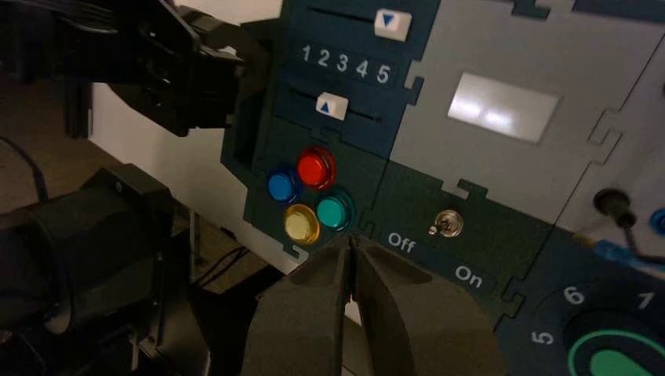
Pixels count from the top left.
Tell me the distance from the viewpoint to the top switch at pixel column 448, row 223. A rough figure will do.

around 0.20 metres

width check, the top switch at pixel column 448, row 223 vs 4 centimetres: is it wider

nope

